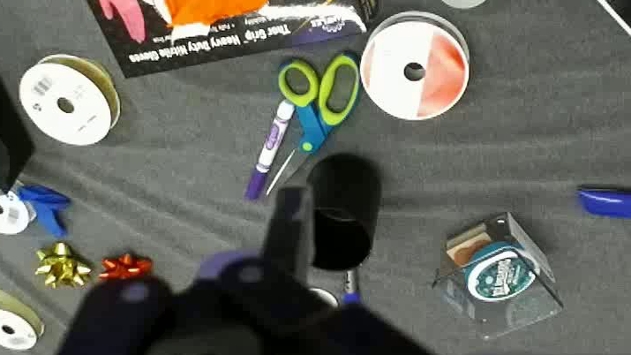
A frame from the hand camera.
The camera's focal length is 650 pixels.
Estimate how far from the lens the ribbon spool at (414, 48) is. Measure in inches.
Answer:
Looks like 22.9 inches.
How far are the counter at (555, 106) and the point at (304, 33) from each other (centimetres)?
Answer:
They're about 25.3 centimetres apart.
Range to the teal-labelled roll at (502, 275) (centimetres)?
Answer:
The depth is 68.2 centimetres.
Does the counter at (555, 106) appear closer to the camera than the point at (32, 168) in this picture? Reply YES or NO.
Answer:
YES
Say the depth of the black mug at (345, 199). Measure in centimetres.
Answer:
The depth is 62.8 centimetres.
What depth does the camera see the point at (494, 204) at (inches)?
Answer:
27.2 inches or so.
